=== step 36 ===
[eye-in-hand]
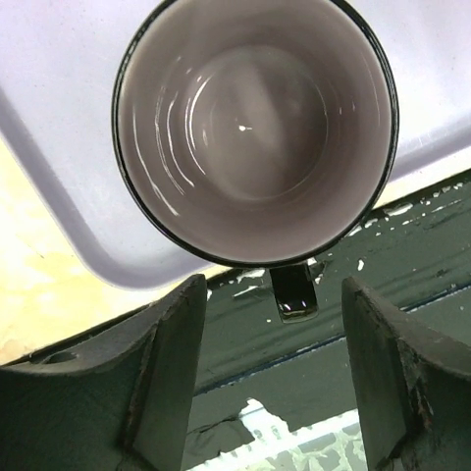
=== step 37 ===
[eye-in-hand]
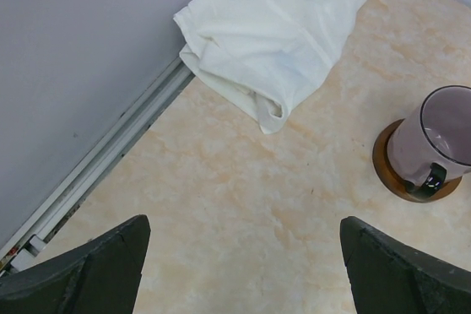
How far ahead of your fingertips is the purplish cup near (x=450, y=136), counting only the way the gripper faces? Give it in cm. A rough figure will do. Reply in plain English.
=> Something like 21 centimeters.
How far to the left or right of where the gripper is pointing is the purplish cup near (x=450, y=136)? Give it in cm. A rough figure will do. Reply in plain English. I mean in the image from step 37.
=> For the purplish cup near (x=450, y=136): 24 centimeters to the right.
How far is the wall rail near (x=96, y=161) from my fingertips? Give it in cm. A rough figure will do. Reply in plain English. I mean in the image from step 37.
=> Approximately 33 centimeters.
